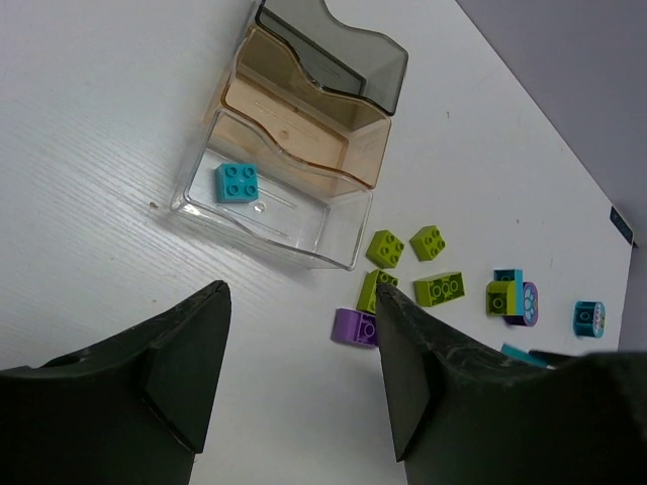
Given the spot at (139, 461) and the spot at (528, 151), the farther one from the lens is the spot at (528, 151).
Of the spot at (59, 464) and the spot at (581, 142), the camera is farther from the spot at (581, 142).
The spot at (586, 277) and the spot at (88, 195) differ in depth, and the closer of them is the spot at (88, 195).
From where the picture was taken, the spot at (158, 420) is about 3 inches away.
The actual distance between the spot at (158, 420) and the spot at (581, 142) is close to 33 inches.
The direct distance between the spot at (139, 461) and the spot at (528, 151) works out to 28 inches.
